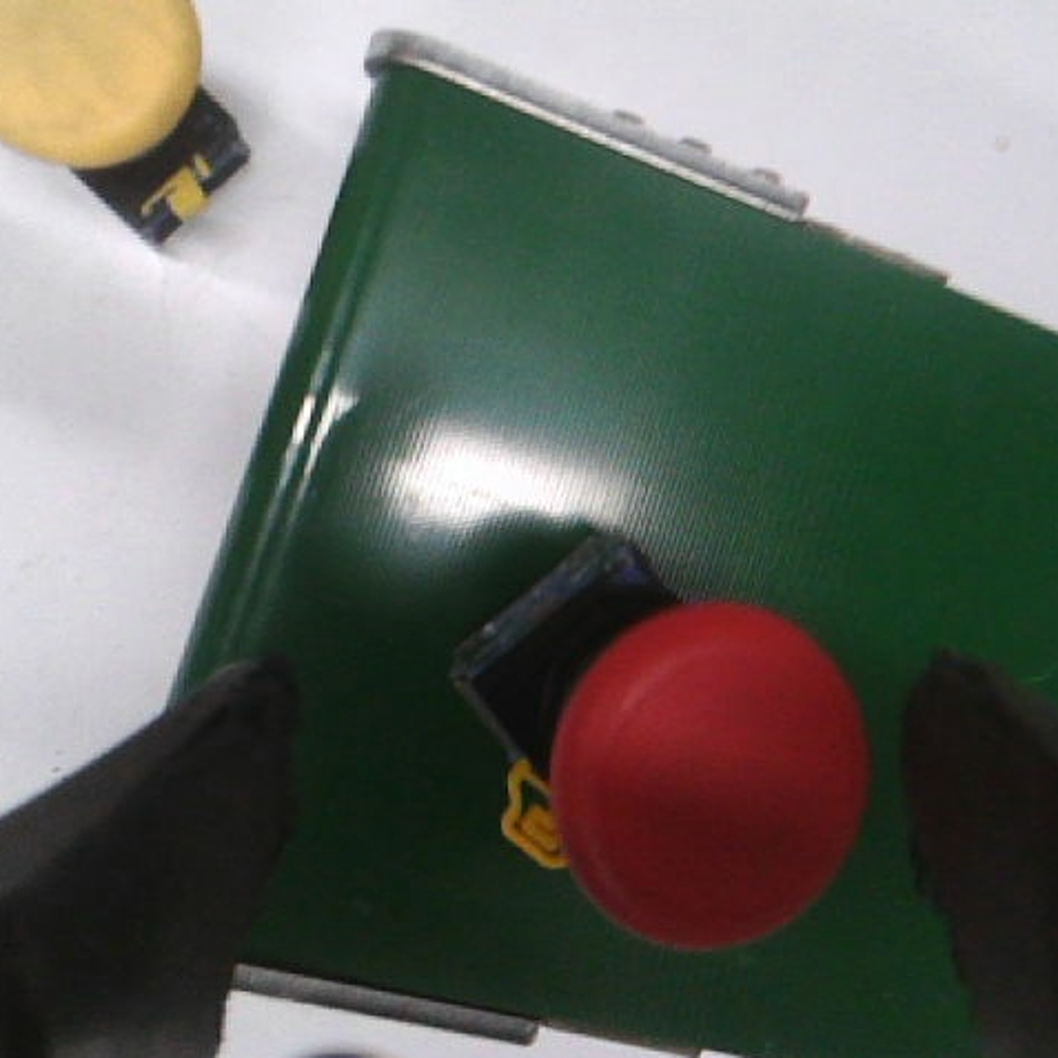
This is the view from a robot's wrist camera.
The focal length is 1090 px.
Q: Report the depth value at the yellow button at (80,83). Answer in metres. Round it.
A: Approximately 0.17 metres.
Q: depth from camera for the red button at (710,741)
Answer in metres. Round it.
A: Somewhere near 0.13 metres.
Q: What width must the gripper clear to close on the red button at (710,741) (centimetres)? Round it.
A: Around 4 centimetres across.
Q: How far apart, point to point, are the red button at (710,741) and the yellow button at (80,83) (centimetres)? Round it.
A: Best guess: 14 centimetres.
